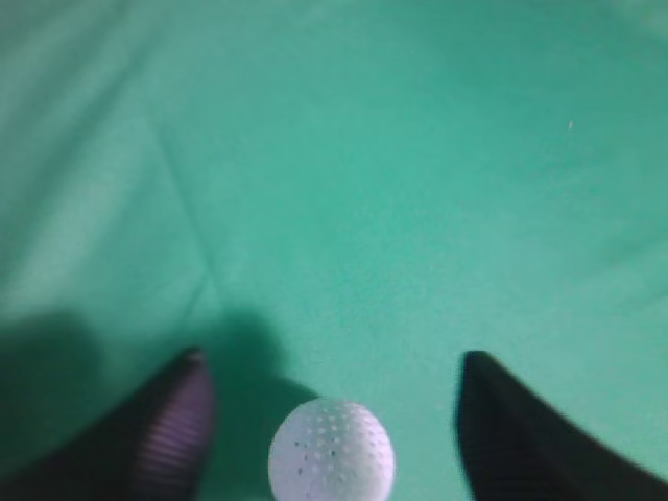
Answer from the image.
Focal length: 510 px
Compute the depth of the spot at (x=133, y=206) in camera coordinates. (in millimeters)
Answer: Its depth is about 269mm.
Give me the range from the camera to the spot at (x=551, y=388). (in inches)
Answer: Roughly 8.3in.
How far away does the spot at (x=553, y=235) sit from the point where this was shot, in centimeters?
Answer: 25.8cm from the camera.
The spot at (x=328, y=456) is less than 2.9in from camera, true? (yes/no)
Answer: no
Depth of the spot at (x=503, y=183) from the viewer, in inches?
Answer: It's 11.0in away.
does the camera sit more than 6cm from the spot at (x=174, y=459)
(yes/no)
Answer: yes
